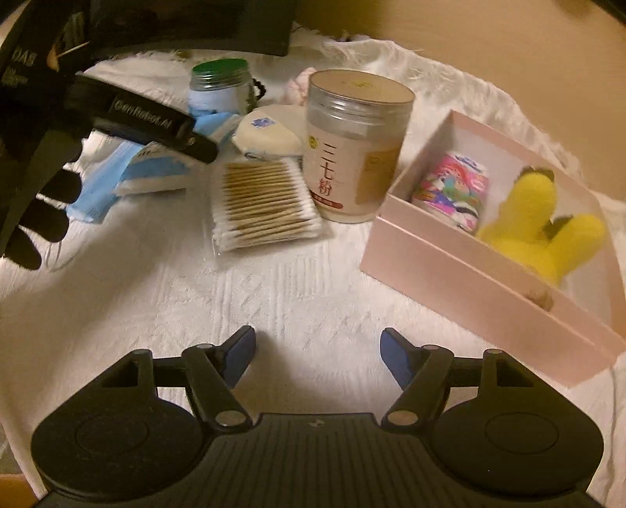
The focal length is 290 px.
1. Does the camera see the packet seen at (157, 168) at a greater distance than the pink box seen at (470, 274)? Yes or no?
Yes
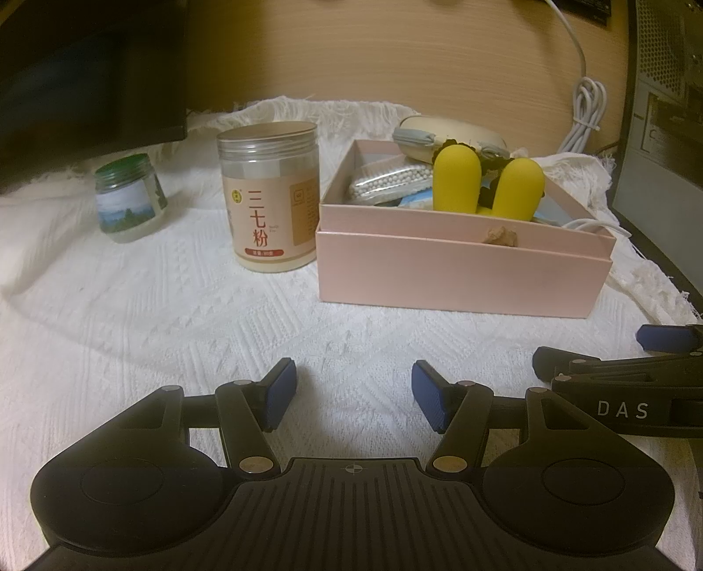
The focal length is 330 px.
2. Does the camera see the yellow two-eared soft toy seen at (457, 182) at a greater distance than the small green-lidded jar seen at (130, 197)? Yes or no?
No
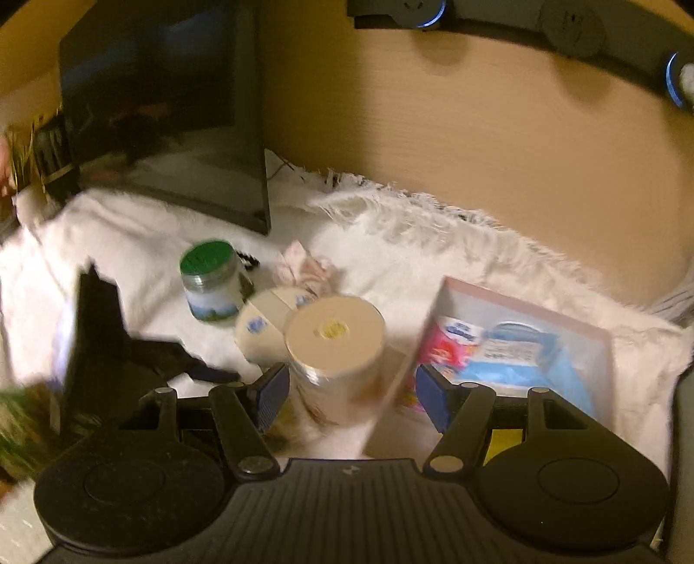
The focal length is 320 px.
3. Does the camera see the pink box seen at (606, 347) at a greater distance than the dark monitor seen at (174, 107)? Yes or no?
No
